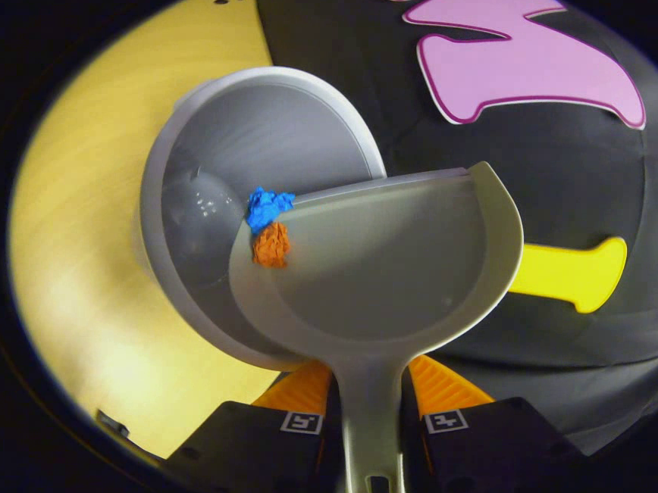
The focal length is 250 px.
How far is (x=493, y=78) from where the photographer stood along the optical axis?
18.7cm

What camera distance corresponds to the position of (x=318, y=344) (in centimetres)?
12.8

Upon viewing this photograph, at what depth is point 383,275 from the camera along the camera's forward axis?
0.154 metres

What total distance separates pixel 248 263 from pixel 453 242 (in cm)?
14.6

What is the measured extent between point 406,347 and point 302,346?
56 mm

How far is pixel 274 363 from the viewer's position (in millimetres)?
123

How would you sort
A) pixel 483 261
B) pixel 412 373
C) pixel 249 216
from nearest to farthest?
pixel 412 373, pixel 483 261, pixel 249 216

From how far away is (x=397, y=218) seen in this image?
167 mm

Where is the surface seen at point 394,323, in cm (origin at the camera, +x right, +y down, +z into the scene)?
(3.9, 5.4, 13.7)

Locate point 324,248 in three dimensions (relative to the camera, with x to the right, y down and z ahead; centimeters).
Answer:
(-0.4, 0.1, 17.5)

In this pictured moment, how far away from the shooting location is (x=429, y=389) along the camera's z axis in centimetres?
8.1

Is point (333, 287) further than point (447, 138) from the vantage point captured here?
No

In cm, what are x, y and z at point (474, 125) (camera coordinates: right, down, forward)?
(20.2, -20.3, 26.1)

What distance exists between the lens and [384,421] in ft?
0.243

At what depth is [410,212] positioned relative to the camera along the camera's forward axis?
165 millimetres

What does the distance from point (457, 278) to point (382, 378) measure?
8.7 centimetres

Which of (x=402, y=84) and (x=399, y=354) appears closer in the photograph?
(x=399, y=354)

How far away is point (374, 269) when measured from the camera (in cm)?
15.8

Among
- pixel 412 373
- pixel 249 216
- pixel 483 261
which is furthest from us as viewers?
pixel 249 216

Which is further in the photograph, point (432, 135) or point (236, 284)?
point (432, 135)

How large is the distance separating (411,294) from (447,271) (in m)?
0.030

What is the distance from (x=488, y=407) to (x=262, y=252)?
0.170 metres

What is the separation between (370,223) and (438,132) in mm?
263
